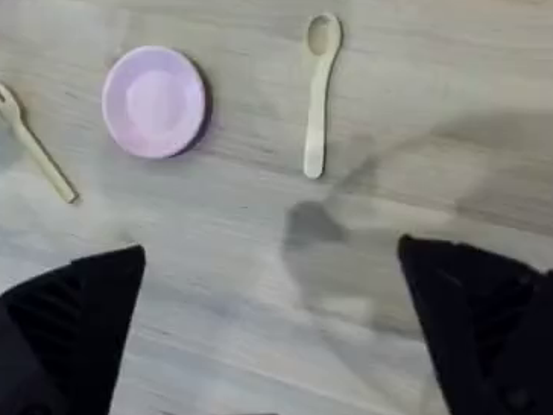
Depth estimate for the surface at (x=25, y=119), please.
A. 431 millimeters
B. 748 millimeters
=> A.
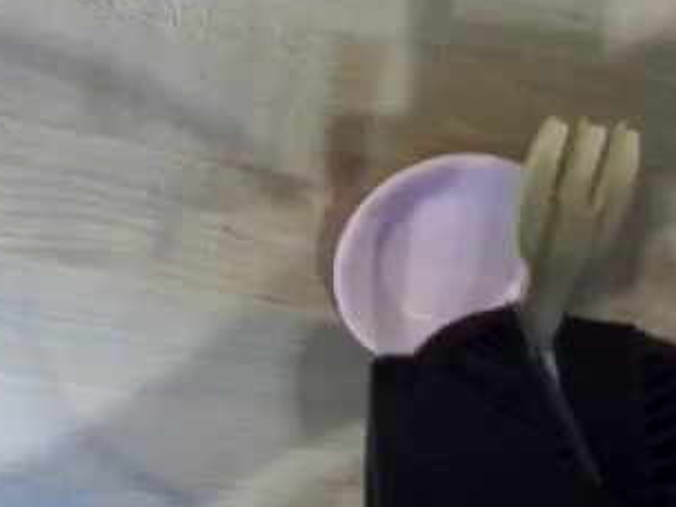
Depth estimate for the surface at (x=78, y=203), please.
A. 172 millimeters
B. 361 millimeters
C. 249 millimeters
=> C.
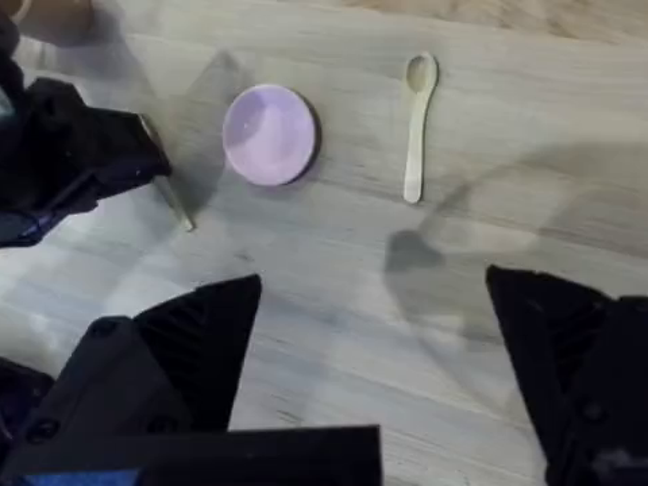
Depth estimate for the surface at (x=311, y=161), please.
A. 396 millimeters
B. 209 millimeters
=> A.
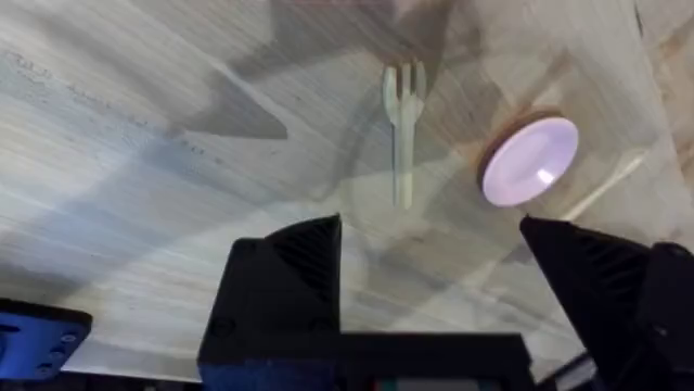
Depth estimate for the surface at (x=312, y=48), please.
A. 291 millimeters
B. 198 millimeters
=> B.
